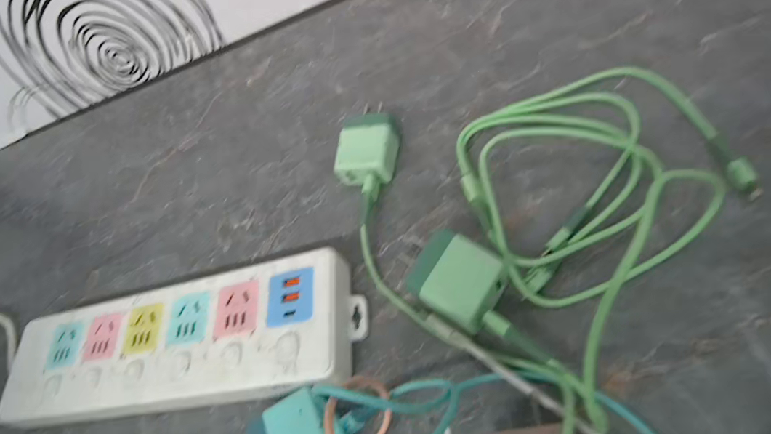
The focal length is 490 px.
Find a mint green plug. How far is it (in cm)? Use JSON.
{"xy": [454, 282], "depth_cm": 27.3}
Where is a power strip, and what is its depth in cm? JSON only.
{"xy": [245, 333], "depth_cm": 31.8}
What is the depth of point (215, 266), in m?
0.401
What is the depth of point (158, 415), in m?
0.355
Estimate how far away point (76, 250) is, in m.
0.502
